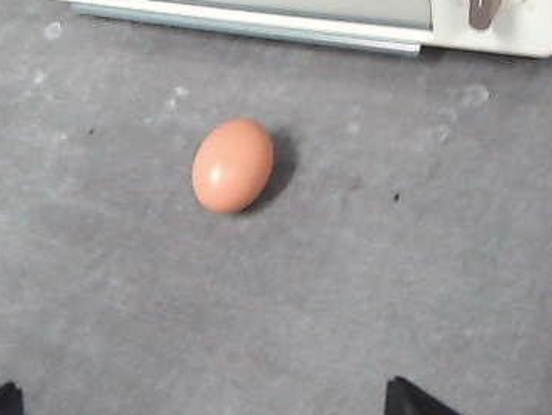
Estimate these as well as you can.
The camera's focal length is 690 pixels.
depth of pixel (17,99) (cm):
50.9
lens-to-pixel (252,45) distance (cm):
47.5
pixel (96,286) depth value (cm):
40.4
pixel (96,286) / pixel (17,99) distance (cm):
18.7
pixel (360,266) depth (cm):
36.9
